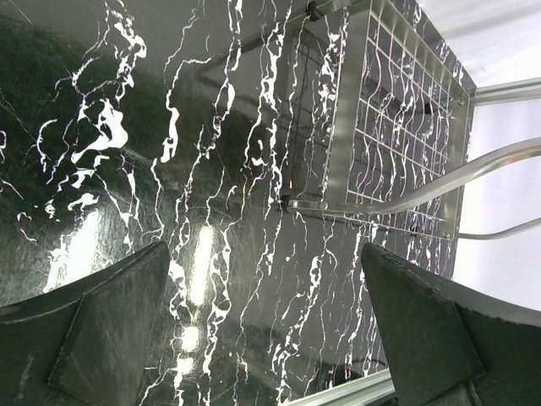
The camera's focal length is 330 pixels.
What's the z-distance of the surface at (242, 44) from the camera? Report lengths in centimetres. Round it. Roughly 36 centimetres from the viewpoint.
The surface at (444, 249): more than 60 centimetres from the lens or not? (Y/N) Y
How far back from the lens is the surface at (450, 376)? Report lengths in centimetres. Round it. About 8 centimetres.
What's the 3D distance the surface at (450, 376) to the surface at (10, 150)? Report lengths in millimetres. About 285 millimetres, straight-line.
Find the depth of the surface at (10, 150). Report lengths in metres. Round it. About 0.23 metres.
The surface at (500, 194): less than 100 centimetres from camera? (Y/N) Y
